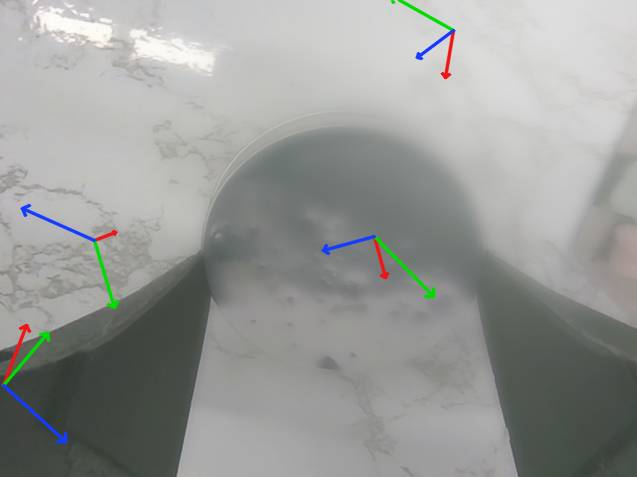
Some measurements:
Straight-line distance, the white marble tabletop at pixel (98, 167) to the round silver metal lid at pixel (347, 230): 8 cm.
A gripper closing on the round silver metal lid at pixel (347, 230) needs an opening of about 8 cm.
